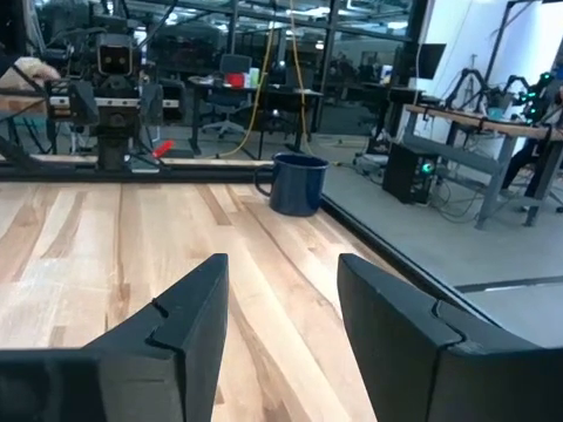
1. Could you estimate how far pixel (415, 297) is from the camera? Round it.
about 8 centimetres
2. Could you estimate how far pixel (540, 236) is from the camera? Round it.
about 310 centimetres
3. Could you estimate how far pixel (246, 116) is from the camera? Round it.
about 430 centimetres
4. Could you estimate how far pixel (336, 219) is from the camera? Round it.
about 67 centimetres
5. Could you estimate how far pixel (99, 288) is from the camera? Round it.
about 39 centimetres
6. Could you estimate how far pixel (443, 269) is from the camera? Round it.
about 235 centimetres
